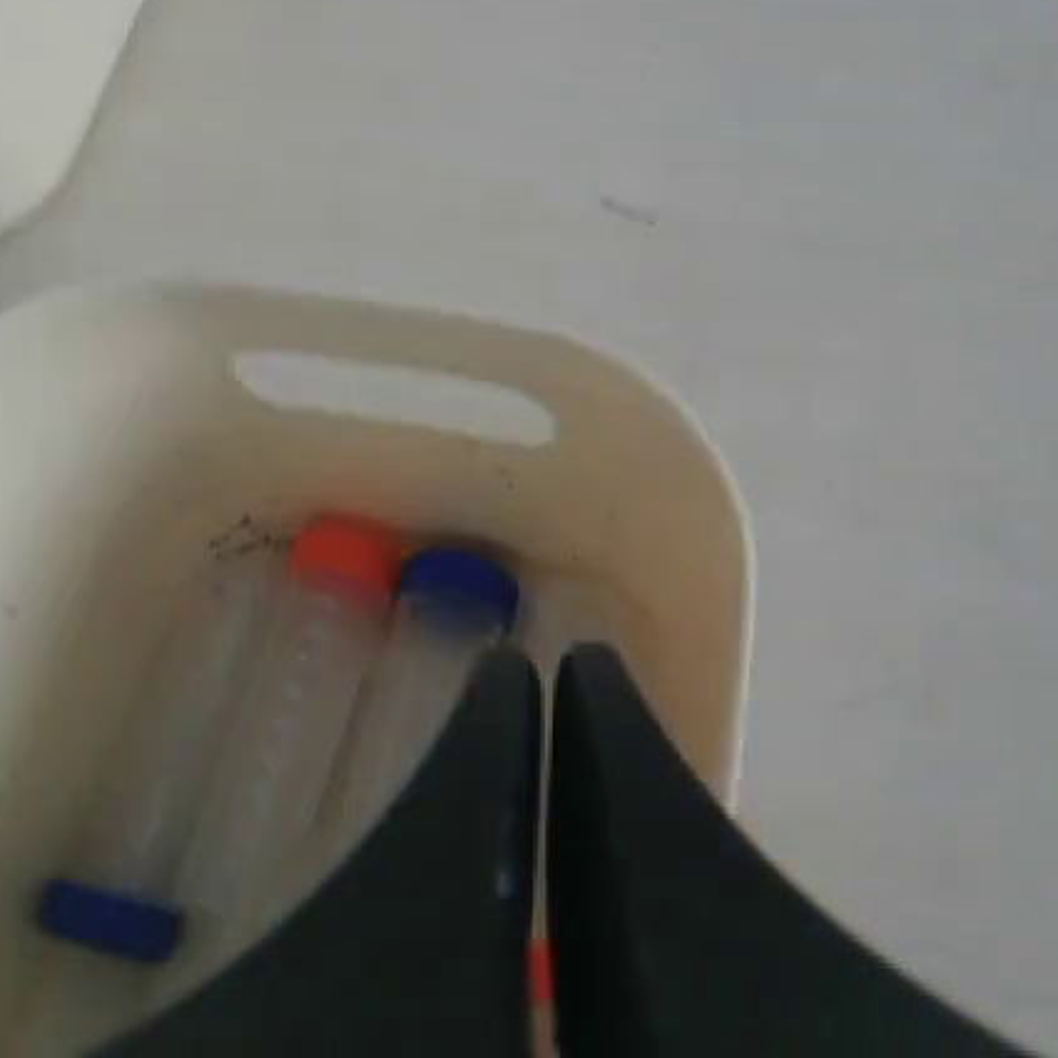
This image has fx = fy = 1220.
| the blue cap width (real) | 1.4 inches |
